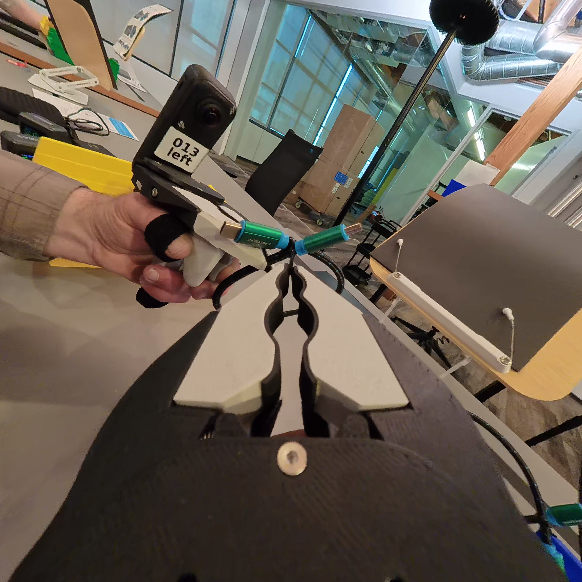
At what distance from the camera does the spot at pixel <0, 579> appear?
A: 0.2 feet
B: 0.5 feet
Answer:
B
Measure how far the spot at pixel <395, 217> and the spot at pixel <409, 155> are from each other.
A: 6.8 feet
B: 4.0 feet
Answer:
B
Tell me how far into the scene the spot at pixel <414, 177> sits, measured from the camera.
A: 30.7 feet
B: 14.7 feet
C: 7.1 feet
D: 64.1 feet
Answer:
B
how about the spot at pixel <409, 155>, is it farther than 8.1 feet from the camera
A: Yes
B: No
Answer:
A
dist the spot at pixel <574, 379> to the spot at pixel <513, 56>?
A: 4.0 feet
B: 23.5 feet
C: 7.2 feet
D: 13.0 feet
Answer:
D
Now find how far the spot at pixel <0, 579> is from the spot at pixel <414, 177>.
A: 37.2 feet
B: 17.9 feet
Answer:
B
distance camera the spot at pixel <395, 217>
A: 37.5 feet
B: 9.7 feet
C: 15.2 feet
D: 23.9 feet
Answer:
C
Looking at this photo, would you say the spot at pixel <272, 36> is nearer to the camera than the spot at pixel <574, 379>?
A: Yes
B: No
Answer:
B
